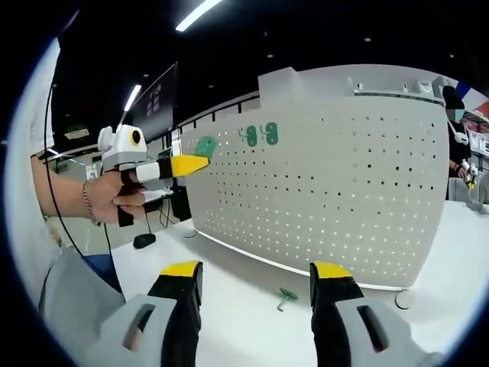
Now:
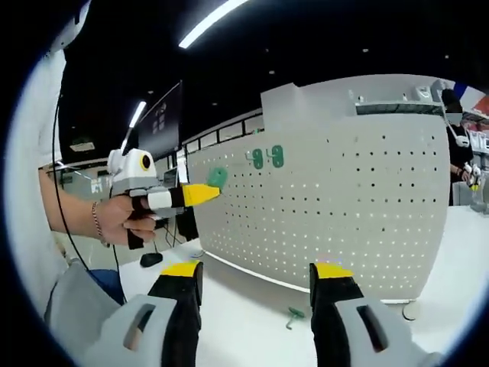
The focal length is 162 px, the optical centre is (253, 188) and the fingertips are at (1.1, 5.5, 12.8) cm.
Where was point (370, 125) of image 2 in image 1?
[368, 106]
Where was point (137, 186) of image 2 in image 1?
[126, 161]
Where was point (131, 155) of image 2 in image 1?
[121, 131]
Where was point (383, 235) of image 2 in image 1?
[378, 218]
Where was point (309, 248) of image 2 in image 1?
[303, 228]
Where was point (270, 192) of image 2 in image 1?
[264, 169]
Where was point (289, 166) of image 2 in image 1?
[283, 143]
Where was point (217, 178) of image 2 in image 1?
[206, 148]
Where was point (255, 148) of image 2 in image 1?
[249, 125]
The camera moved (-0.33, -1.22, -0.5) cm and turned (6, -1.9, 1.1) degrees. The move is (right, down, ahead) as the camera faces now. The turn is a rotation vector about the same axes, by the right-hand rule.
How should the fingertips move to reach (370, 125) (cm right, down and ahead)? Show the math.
Same point in image 1: (368, 106)
Lens distortion: too large to triangulate
Depth by eye ≈ 20.0 cm
Right of the camera ≈ 19.1 cm
Down from the camera ≈ -10.3 cm
From the fingertips = (right, down, depth) - fingertips = (19.1, -10.3, 20.0) - (1.1, 5.5, 12.8) = (18.0, -15.8, 7.2) cm
Would closing now pinch that exact spot? no
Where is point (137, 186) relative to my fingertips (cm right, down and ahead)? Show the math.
Same point in image 1: (126, 161)
Lens distortion: too large to triangulate
Depth by eye ≈ 19.4 cm
Right of the camera ≈ -17.1 cm
Down from the camera ≈ -0.2 cm
From the fingertips = (right, down, depth) - fingertips = (-17.1, -0.2, 19.4) - (1.1, 5.5, 12.8) = (-18.2, -5.7, 6.6) cm
Would closing now pinch that exact spot? no
